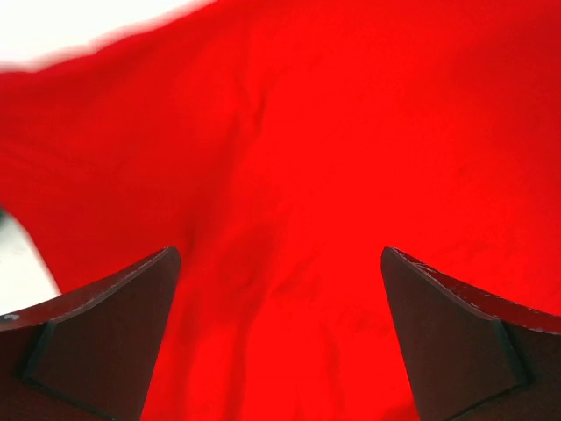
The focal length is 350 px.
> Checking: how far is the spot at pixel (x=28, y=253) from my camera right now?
24.3 centimeters
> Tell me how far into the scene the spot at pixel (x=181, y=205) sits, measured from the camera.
25.5 centimeters
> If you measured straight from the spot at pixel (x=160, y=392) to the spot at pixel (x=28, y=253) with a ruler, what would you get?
13.9 centimeters
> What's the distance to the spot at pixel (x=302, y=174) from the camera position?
26.8 centimeters
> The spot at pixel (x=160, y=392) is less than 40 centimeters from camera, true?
yep
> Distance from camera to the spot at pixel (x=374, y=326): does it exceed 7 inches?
yep
